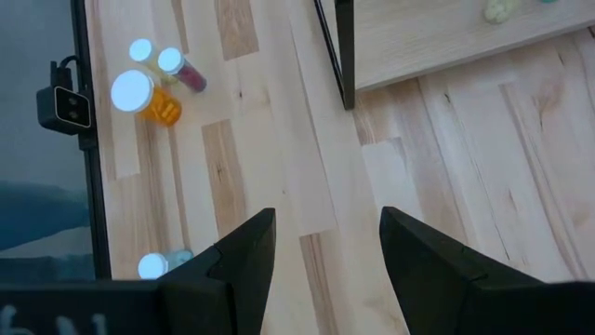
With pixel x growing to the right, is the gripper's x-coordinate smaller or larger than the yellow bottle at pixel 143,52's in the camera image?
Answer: larger
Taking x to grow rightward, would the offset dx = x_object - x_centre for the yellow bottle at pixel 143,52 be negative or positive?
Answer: negative
